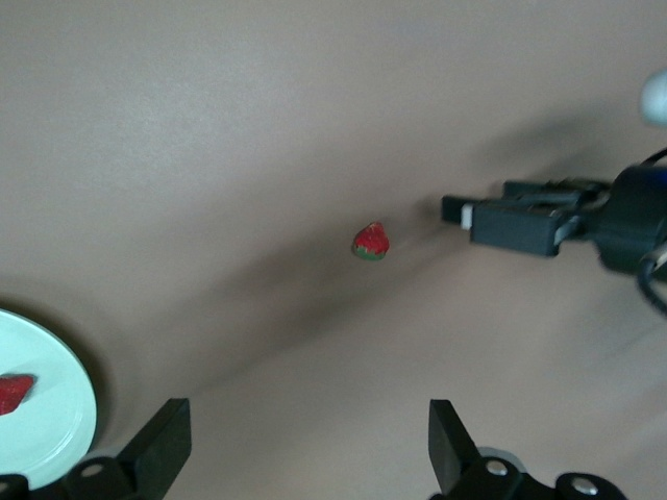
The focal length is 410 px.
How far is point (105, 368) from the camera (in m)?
0.363
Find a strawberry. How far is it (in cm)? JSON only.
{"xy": [371, 242], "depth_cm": 37.0}
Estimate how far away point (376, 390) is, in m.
0.434
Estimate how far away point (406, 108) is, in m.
0.371
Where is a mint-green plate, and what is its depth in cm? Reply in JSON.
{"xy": [47, 432], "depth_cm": 35.7}
